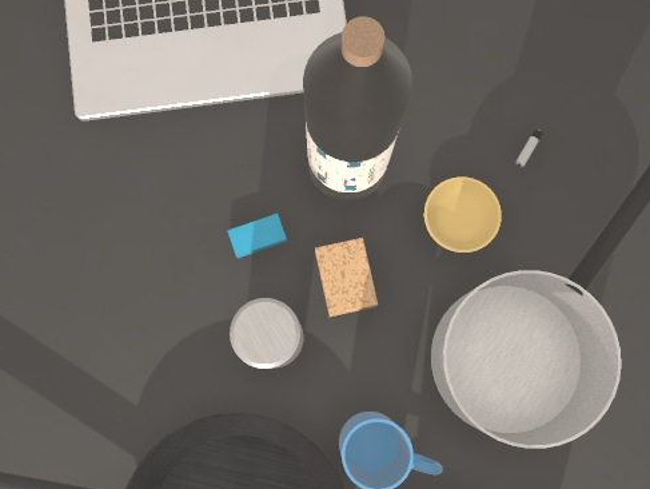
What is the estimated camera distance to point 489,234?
0.774 meters

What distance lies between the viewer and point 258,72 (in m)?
0.809

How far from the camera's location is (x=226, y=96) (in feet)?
2.637

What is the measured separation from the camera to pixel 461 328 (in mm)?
769

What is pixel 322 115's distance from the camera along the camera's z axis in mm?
564

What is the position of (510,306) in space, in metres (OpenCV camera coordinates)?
(0.203, 0.068, 0.773)

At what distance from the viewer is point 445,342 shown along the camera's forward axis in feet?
2.218

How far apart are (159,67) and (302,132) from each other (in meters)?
0.179

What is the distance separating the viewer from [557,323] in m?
0.770

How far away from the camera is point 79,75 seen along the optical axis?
2.649ft

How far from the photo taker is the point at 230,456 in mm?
745

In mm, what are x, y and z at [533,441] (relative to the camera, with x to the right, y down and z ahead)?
(204, 193, 685)

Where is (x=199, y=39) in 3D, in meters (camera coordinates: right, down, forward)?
(-0.143, -0.234, 0.815)
